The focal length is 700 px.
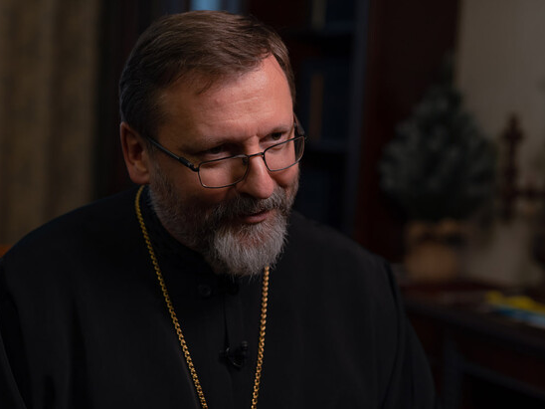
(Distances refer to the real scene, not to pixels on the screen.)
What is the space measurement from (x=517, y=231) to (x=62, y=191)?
8.72 feet

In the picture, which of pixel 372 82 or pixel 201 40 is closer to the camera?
pixel 201 40

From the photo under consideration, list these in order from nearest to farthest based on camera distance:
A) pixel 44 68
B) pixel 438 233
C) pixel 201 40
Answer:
pixel 201 40, pixel 438 233, pixel 44 68

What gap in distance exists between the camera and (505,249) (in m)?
3.16

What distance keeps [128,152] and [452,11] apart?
2237 mm

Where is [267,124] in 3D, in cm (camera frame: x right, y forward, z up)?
(-1, 142, 16)

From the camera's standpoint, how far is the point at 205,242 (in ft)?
4.98

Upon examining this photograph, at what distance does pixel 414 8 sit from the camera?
3202mm

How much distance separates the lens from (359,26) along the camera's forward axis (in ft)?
10.3

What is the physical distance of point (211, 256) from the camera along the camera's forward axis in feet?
5.03

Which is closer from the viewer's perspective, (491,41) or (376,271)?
(376,271)

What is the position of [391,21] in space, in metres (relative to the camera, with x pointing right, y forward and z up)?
(0.53, 3.14, 0.81)

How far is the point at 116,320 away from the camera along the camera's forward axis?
1523mm

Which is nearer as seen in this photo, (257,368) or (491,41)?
(257,368)

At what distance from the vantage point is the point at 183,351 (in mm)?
1560

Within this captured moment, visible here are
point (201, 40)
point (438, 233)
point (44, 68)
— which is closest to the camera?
point (201, 40)

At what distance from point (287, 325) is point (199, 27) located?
714 millimetres

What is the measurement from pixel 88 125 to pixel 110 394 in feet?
10.0

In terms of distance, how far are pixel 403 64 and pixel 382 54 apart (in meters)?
0.13

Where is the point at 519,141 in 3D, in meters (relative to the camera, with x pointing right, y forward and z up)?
(1.05, 3.03, 0.27)

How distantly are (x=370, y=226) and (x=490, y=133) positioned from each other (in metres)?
0.69

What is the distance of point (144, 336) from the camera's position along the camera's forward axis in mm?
1529

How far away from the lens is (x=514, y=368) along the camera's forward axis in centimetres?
228
